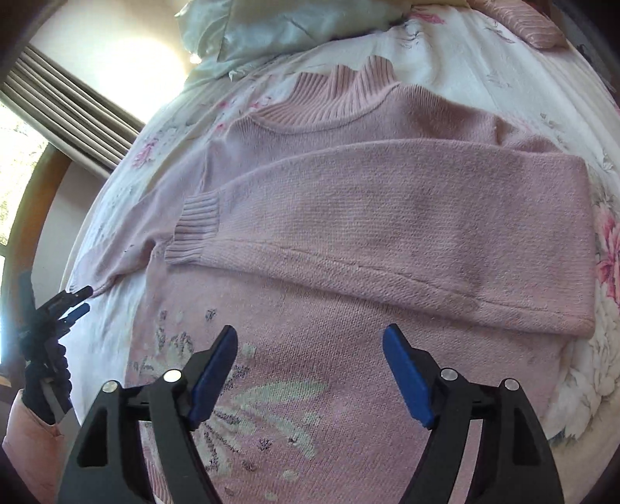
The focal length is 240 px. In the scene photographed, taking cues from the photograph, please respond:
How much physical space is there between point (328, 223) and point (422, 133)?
107mm

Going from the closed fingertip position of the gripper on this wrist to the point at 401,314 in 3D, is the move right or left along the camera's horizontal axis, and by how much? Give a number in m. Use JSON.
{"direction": "right", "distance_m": 0.058}

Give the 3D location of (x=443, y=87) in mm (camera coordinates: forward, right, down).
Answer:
(191, 158, -209)

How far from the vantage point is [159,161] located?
1.296ft

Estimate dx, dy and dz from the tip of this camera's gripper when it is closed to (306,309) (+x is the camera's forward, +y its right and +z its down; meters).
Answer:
(0.041, -0.004, -0.003)

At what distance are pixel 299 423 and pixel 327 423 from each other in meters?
0.021

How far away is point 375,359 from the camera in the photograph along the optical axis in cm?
14.2

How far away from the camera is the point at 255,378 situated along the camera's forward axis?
6.63 inches

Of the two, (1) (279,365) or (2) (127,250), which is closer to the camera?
(1) (279,365)

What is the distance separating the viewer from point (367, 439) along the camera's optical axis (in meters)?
0.125

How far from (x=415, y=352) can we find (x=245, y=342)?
0.137 metres

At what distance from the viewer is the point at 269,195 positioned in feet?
0.709

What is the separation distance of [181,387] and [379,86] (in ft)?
0.995

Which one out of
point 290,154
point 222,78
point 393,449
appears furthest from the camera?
point 222,78

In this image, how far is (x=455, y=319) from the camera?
12.9 centimetres

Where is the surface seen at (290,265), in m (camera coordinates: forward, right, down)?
(0.186, -0.016, 0.001)

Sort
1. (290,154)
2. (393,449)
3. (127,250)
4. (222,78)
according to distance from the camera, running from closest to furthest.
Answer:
(393,449) < (290,154) < (127,250) < (222,78)

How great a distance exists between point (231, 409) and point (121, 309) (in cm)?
26.9

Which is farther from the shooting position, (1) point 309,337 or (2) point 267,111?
(2) point 267,111

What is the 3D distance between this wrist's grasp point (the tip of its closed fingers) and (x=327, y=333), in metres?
0.033

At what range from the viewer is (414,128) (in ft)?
0.499

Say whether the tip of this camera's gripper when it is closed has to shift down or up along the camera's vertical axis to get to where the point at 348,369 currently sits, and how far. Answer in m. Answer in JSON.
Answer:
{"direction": "down", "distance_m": 0.034}

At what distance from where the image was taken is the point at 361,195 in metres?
0.176

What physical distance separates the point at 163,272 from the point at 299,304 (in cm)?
19.4

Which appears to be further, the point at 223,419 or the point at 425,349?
the point at 223,419

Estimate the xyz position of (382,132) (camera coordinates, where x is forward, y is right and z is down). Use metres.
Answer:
(0.167, 0.059, -0.108)

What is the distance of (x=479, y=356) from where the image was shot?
115 millimetres
